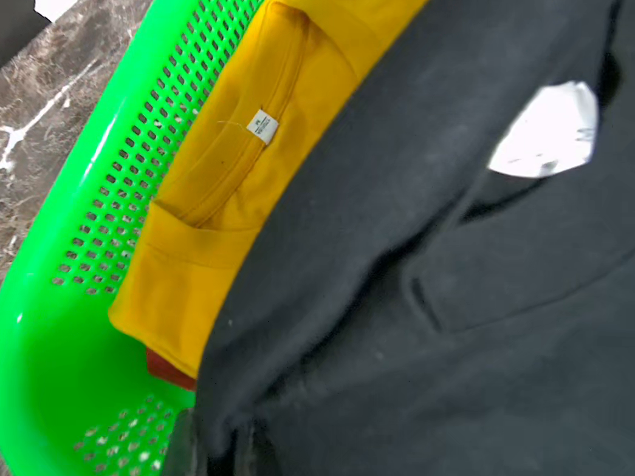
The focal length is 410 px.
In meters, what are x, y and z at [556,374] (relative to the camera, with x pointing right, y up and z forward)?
(0.062, -0.034, 0.133)

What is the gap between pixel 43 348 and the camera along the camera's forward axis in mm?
179

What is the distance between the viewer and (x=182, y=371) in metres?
0.21

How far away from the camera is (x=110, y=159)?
0.19m

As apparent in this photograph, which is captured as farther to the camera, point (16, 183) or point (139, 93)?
point (16, 183)

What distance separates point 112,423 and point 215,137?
15.4cm

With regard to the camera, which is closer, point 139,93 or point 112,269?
point 139,93

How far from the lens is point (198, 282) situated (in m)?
0.22

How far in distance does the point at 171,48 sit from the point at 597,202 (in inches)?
7.49

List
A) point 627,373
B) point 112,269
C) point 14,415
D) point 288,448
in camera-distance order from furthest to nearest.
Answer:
point 112,269 > point 14,415 > point 627,373 > point 288,448

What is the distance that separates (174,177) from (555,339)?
7.42 inches

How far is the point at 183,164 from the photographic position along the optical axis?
0.774 feet

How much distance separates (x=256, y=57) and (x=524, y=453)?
0.21m

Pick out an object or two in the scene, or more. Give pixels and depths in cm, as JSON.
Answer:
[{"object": "yellow folded t-shirt", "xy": [203, 260], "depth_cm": 22.0}]

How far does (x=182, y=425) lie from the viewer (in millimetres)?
84

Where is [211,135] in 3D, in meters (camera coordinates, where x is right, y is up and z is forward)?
(-0.066, 0.059, 0.241)

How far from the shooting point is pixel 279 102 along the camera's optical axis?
0.24 meters

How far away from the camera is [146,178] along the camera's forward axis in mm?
220
